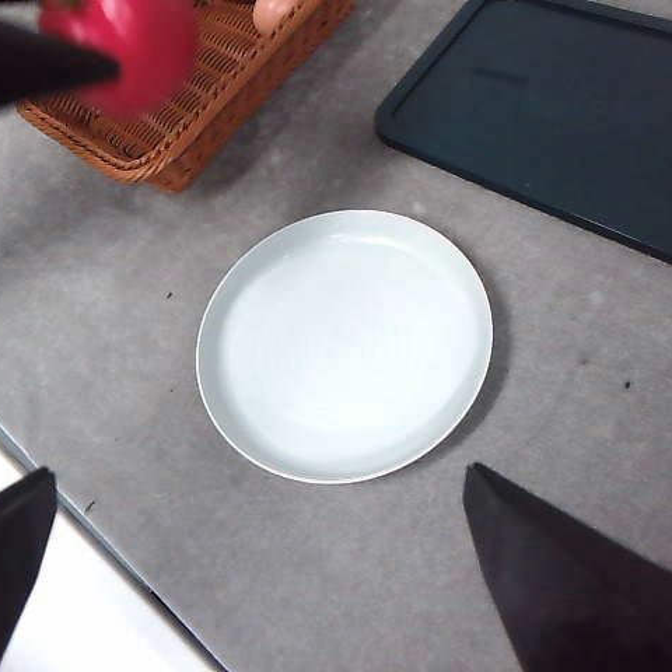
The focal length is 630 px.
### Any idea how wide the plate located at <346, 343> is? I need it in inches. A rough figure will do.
7 in, roughly.

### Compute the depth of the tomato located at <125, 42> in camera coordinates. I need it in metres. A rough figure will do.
Somewhere near 0.29 m.

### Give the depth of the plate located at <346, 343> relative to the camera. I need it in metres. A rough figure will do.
Its depth is about 0.40 m.

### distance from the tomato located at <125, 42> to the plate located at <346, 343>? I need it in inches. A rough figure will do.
8 in

